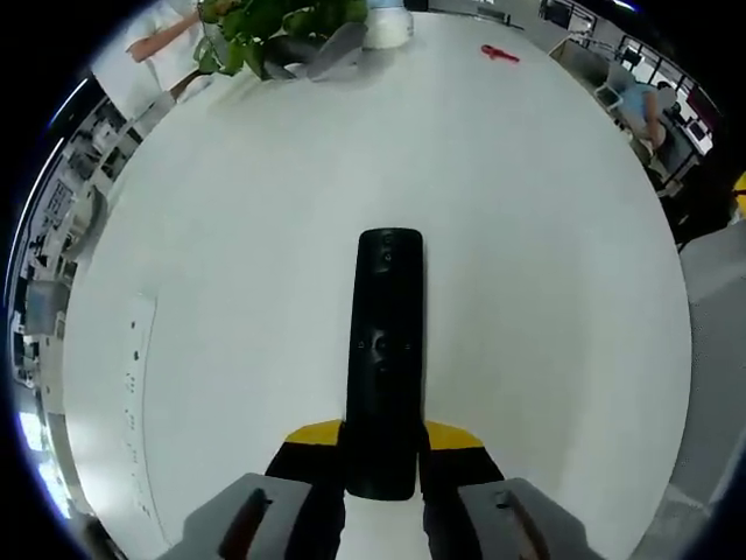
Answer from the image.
[request] Quick check: width of the long black remote control (cm)?
[reply] 3.5
